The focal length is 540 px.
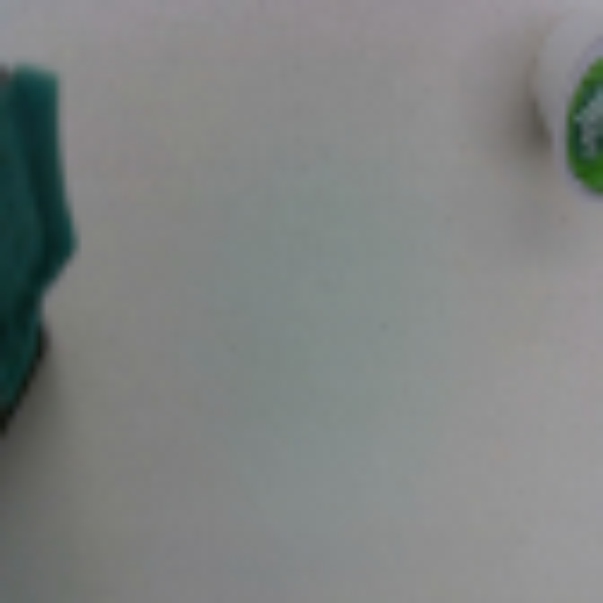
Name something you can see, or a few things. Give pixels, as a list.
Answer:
- kcup (577,111)
- white table (305,362)

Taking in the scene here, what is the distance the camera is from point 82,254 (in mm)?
296
